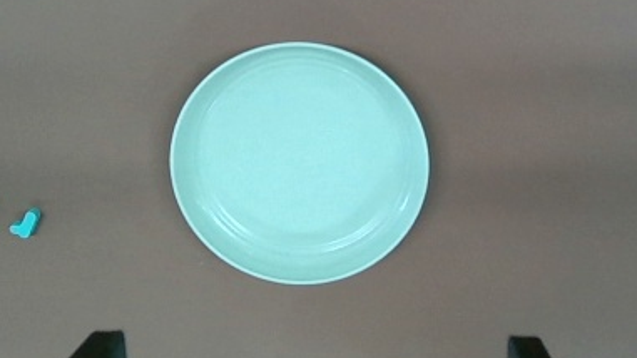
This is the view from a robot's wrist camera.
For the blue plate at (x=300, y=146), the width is 0.197 metres.
